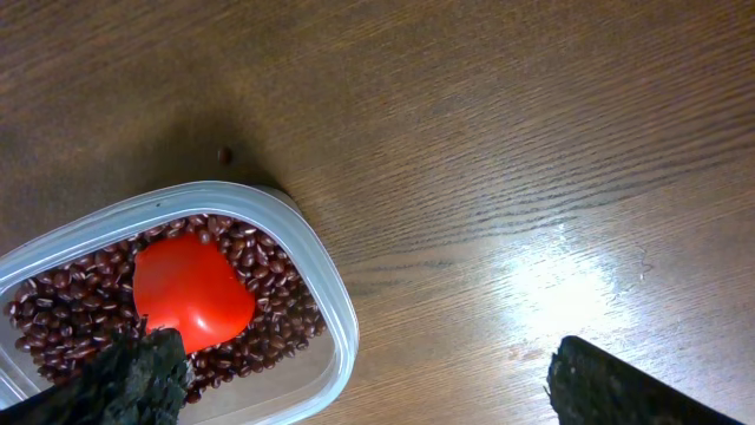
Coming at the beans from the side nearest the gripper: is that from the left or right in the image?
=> Right
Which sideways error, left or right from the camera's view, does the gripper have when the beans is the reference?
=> Right
